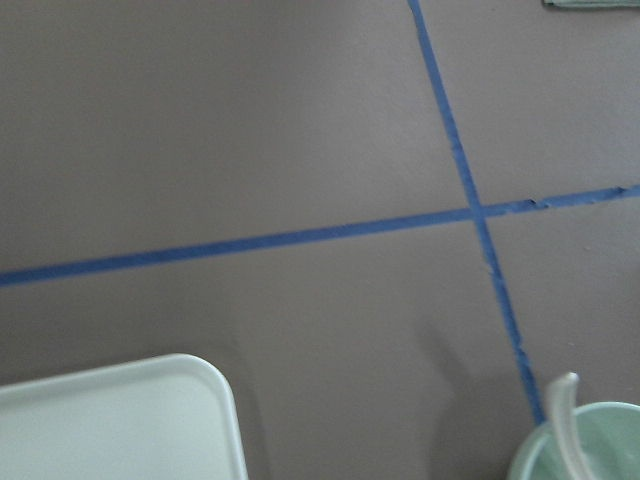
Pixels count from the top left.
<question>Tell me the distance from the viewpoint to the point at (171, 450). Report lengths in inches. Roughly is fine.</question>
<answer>12 inches</answer>
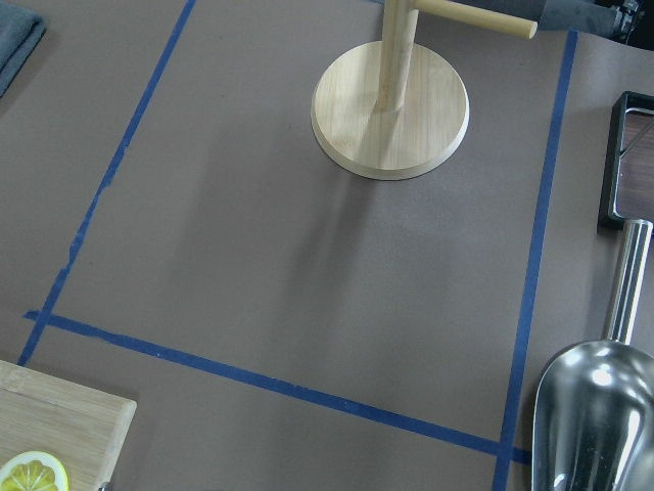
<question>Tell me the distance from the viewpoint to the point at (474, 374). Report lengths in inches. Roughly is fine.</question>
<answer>15 inches</answer>
